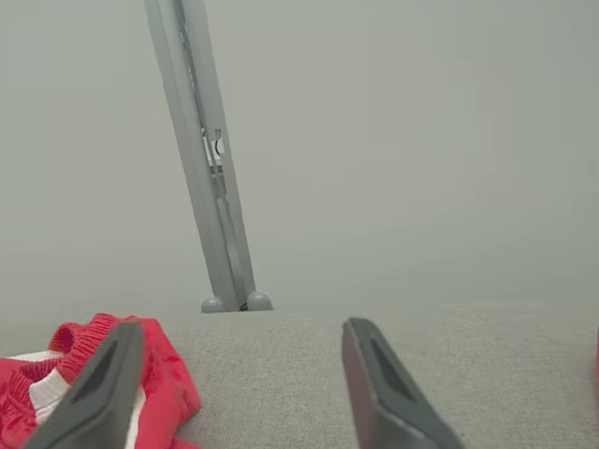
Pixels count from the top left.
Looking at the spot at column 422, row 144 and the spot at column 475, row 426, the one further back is the spot at column 422, row 144.
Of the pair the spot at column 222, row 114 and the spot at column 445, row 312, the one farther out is the spot at column 222, row 114.
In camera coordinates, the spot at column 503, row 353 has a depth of 34 centimeters.
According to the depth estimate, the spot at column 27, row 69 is 70 centimeters from the camera.
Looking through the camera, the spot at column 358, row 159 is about 69 centimeters away.
